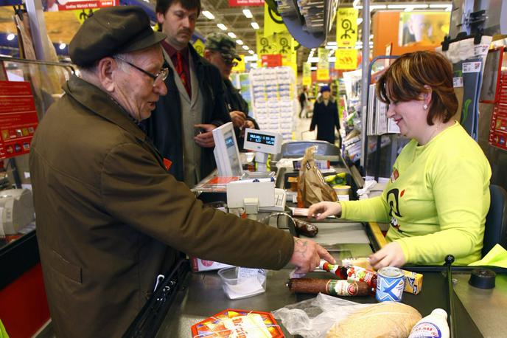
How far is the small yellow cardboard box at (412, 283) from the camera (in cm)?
115.7
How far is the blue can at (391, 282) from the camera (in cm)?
109.0
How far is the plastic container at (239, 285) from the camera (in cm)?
122.8
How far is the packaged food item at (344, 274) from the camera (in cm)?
122.4
